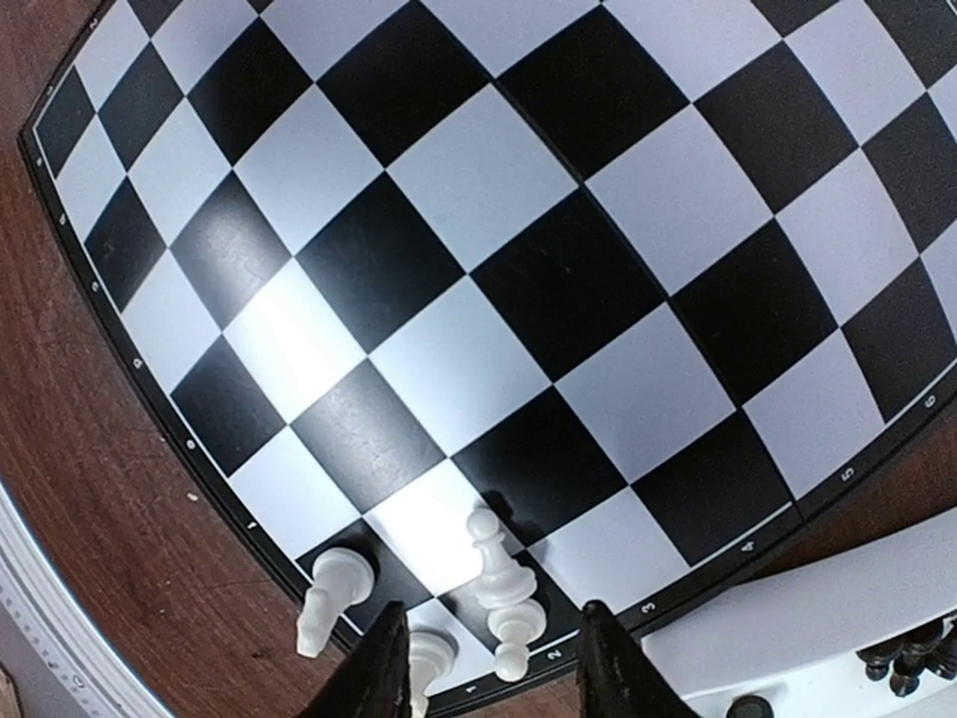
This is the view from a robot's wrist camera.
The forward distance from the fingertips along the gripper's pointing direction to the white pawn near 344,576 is 3cm.
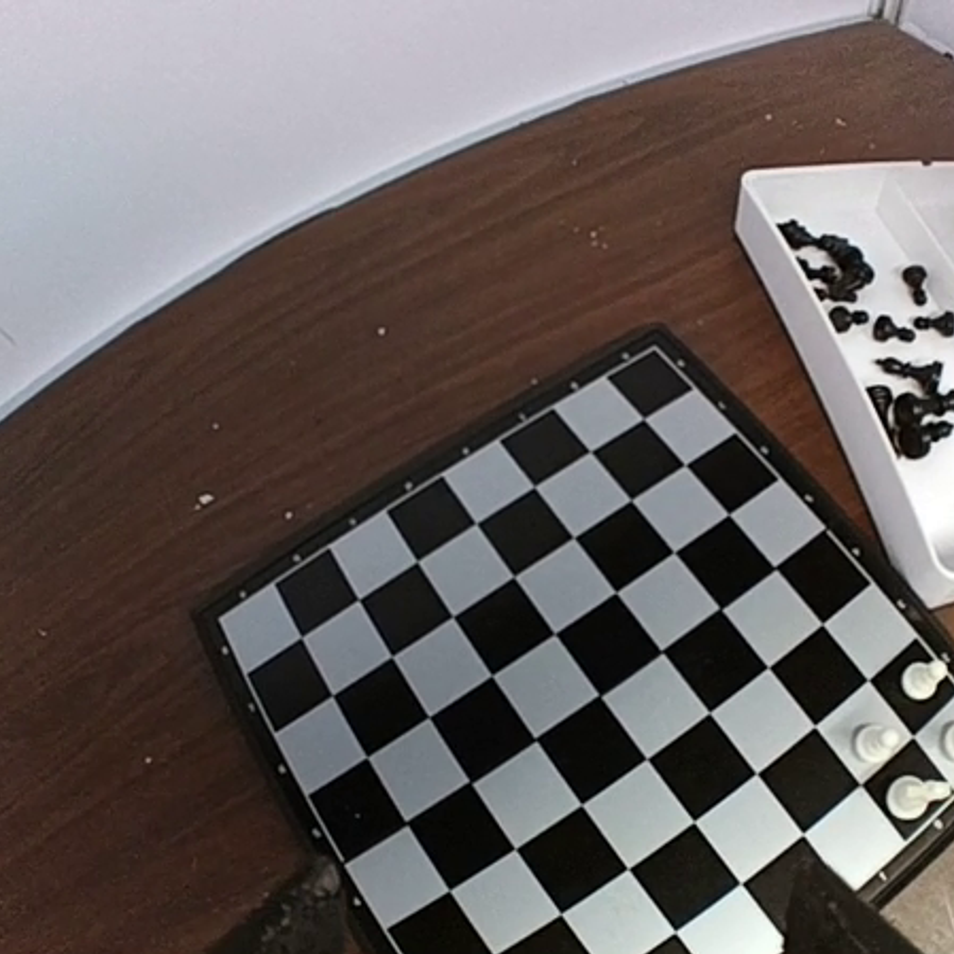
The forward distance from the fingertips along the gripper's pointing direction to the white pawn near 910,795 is 12cm.
